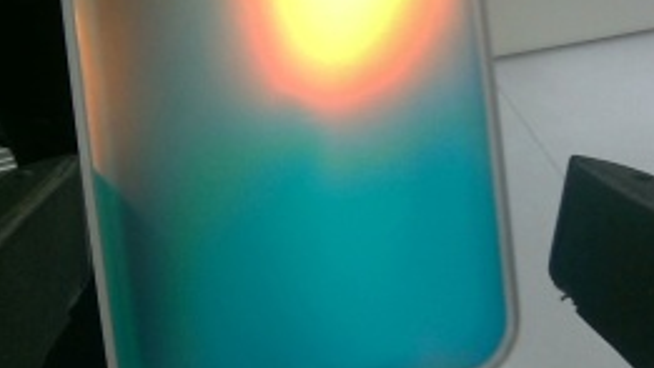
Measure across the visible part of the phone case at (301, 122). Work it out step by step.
Actual span ≈ 6.4 cm
Endpoints: (80, 148), (491, 100)
Span in pixels = sqrt((491 - 80)^2 + (148 - 100)^2) = 414 px
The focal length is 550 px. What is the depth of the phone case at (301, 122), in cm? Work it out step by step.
Depth = focal length * actual span / span in pixels = 550 * 6.4 / 414 = 8.5 cm
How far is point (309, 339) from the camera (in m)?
0.084
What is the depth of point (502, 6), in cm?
31.1
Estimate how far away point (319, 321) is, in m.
0.084
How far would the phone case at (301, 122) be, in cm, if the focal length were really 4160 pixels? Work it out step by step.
Depth = focal length * actual span / span in pixels = 4160 * 6.4 / 414 = 64.3 cm
